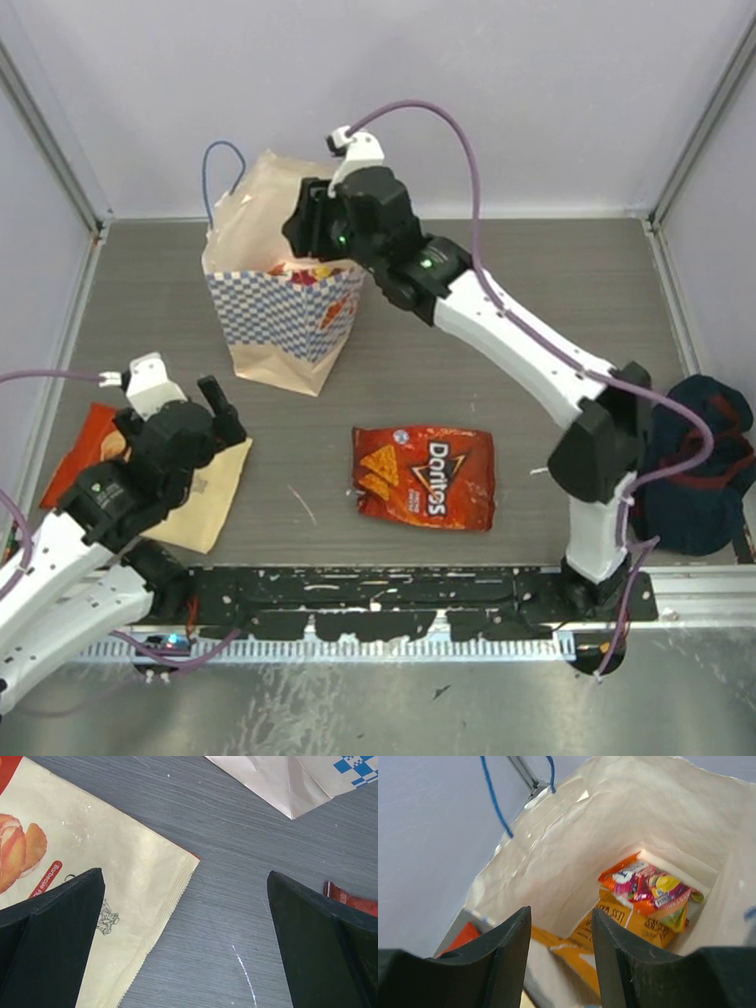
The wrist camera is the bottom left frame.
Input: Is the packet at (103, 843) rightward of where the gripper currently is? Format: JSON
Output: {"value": false}
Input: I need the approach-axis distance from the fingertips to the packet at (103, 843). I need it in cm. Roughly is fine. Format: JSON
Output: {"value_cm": 9}
